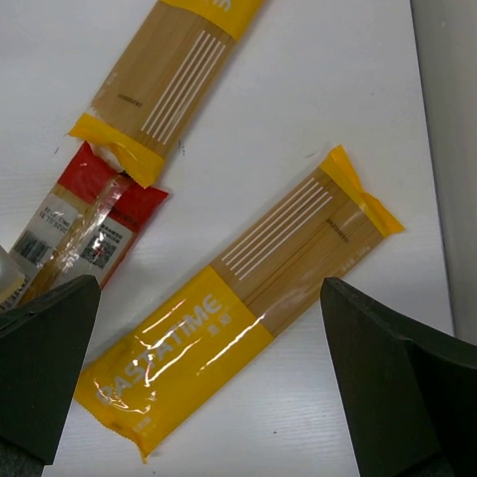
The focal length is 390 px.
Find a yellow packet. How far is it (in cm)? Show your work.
Location: (169, 366)
Edge pixels: (104, 423), (364, 192)
Span in pixels = √((364 - 104)² + (423 - 192)²) = 348 px
Real span ≈ 29.4 cm
Distance from the camera = focal length · real span / span in pixels = 390 · 29.4 / 348 = 32.9 cm
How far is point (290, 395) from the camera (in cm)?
34.3
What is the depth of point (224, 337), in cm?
32.8
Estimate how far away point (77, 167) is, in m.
0.342
